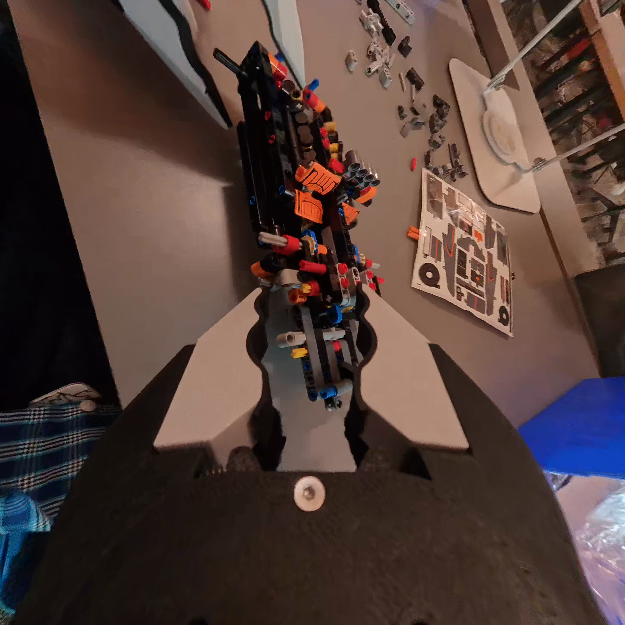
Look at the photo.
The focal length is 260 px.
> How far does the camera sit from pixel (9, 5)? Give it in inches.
The depth is 5.6 in.
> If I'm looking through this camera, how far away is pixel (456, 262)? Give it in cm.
Pixel (456, 262) sits about 28.0 cm away.
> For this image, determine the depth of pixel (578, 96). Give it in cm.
Somewhere near 140.8 cm.
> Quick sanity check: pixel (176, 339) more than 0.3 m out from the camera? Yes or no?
No
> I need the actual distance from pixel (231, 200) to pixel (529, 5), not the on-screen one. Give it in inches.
About 135.4 in, straight-line.
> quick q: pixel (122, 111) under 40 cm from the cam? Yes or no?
Yes
